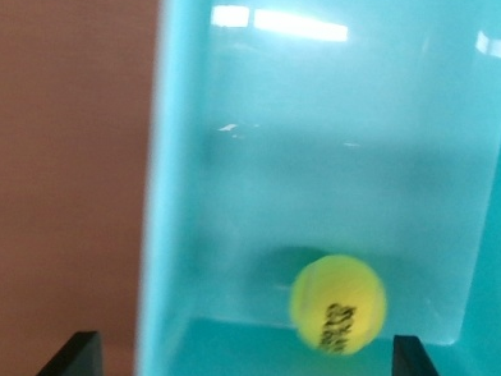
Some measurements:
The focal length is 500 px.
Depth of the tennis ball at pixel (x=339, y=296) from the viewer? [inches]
12.9in
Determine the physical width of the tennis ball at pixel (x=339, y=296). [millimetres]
65mm
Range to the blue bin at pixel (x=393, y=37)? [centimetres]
35.2cm
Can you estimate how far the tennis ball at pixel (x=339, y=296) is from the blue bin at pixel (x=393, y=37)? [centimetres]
18.4cm
